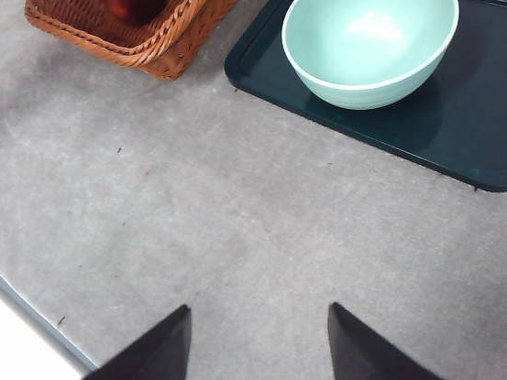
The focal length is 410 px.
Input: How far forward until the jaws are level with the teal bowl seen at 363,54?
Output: 27.1 centimetres.
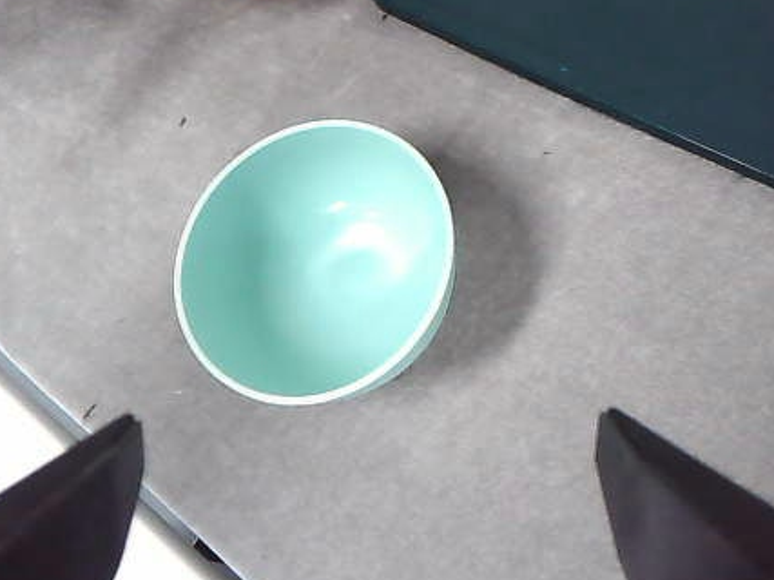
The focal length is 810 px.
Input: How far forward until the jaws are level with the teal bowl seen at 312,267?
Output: 24.3 centimetres.
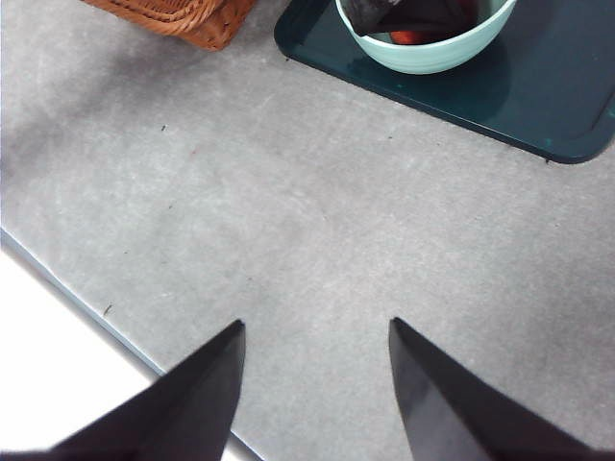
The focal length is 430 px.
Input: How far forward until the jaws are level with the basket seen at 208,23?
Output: 28.4 centimetres.
